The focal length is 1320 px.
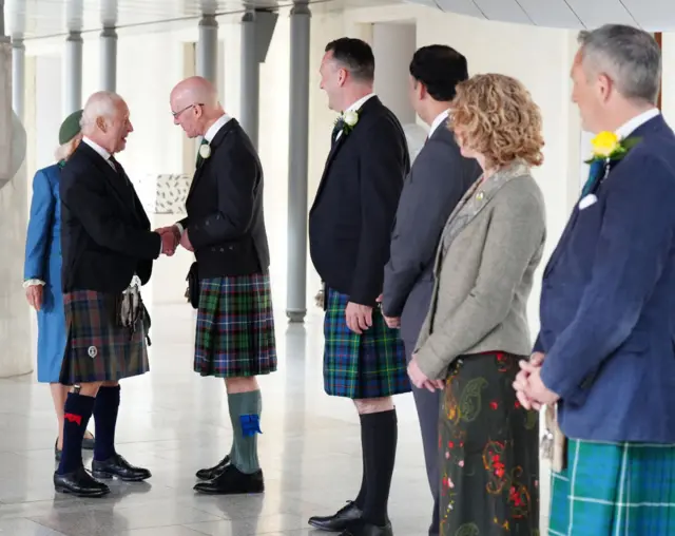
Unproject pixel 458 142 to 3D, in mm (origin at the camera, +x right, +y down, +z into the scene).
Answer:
(321, -332, 3510)

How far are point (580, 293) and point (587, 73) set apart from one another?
1.50 ft

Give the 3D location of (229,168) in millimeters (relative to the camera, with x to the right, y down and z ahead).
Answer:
(-419, -386, 5125)

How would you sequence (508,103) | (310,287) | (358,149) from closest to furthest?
(508,103) → (358,149) → (310,287)

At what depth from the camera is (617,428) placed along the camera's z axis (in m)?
2.67

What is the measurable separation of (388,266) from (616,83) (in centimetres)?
131

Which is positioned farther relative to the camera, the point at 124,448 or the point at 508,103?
the point at 124,448

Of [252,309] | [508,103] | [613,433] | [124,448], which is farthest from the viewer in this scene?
[124,448]

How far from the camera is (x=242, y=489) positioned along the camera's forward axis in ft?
17.2

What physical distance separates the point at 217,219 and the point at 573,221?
8.22 ft

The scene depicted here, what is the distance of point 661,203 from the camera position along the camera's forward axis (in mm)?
2602

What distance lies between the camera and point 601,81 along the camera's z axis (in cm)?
273

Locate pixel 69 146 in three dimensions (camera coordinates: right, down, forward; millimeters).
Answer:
(-1158, -525, 5703)

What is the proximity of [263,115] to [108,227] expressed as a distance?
34.4ft

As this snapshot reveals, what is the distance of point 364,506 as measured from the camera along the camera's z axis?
15.0ft

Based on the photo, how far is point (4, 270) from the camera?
8805 mm

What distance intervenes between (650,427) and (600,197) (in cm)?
47

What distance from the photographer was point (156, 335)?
11.9 metres

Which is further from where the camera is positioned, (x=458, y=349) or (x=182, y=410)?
(x=182, y=410)

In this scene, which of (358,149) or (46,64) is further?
(46,64)

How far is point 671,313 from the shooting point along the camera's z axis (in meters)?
2.67

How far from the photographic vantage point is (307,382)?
864cm

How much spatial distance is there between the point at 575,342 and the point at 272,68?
12930 mm
